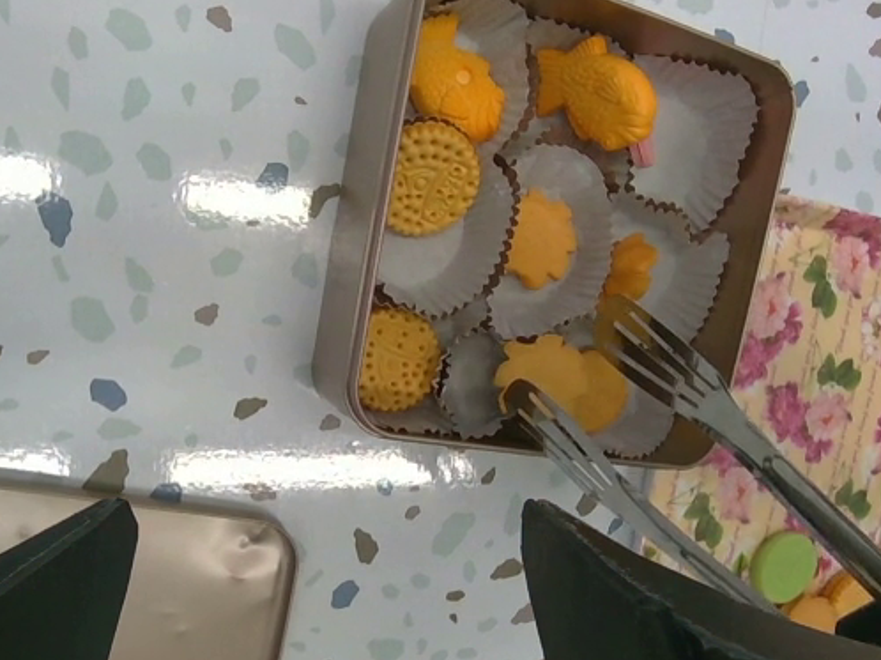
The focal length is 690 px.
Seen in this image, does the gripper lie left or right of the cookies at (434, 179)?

left

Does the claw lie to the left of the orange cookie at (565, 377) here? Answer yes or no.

yes

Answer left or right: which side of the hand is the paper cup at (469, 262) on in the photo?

right

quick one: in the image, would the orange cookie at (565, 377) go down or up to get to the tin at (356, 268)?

up

